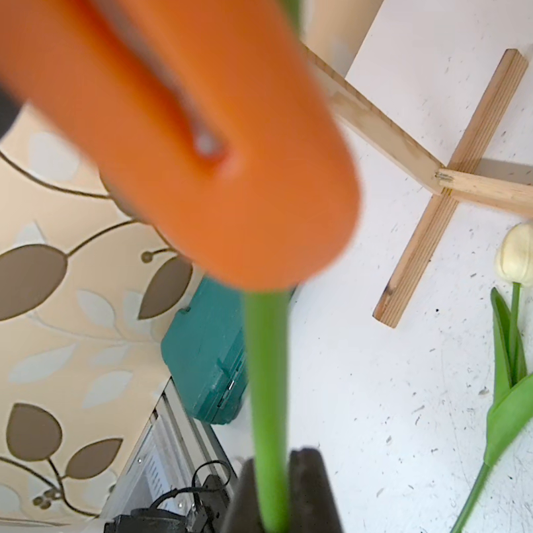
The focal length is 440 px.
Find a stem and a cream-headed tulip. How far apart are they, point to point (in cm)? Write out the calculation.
Stem: pixel (478, 485), depth ≈ 31.2 cm
Cream-headed tulip: pixel (522, 254), depth ≈ 32.1 cm
Difference across the image ≈ 15.5 cm
Depth difference = 32.1 - 31.2 = 0.9 cm
Straight-line distance = √(difference across the image² + depth difference²) = √(15.5² + 0.9²) = 15.5 cm
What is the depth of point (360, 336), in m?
0.450
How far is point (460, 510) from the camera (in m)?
0.318
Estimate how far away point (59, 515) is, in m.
0.704
